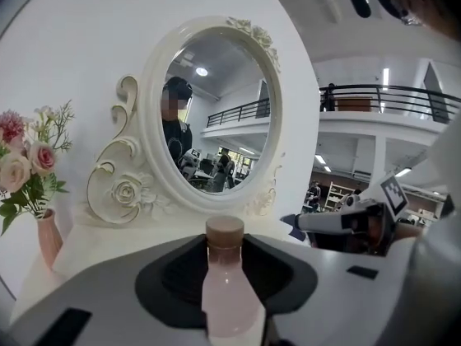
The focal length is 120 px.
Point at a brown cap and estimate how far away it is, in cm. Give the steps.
Position in the image: (224, 232)
Opposite edges: (206, 231), (244, 231)
Size in pixels = 244 - 206 = 38 px
True size ≈ 3.0 cm
Distance from the camera = focal length * true size / size in pixels = 120 * 3.0 / 38 = 9.5 cm
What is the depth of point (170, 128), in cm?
27.7
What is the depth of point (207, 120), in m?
0.354
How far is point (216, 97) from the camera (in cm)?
35.2
